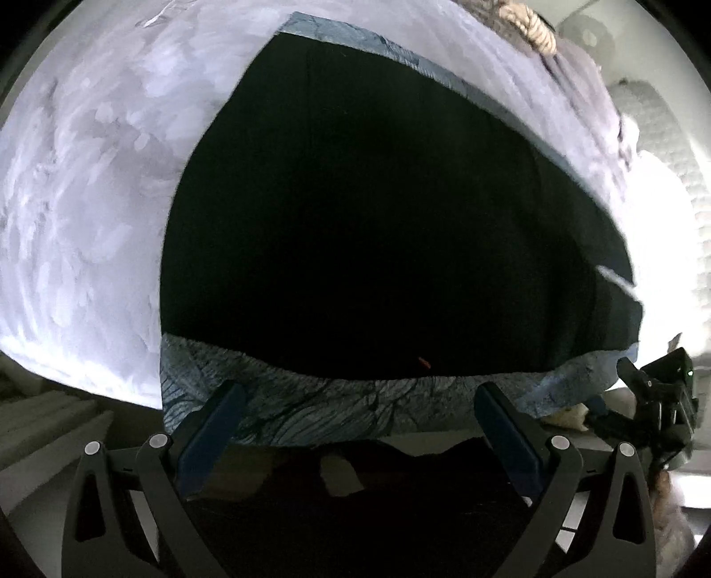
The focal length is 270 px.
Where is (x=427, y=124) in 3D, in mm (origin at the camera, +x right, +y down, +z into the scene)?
(57, -142, 183)

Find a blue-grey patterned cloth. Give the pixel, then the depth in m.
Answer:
(337, 408), 0.117 m

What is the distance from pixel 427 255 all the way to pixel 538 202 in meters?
0.179

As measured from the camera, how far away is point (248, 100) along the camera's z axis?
0.136m

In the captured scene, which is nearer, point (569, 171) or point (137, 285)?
point (137, 285)

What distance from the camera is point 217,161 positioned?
0.128 m

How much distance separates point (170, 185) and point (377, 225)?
12.6cm

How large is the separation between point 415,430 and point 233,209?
150 millimetres

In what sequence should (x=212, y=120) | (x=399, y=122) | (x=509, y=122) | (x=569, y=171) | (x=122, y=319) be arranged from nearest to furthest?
(x=122, y=319) < (x=212, y=120) < (x=399, y=122) < (x=509, y=122) < (x=569, y=171)

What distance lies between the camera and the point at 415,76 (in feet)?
0.616

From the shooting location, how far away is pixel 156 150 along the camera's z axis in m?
0.117

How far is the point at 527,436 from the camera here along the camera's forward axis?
0.068 meters

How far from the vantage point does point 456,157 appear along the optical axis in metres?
0.191

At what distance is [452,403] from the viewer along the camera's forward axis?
0.131 m

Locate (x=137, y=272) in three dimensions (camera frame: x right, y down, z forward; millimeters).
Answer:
(-113, -15, 108)

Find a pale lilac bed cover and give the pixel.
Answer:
(89, 177)

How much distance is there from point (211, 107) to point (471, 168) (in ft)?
0.676

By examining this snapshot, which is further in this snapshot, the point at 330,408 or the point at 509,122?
the point at 509,122

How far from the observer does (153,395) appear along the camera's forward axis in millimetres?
111
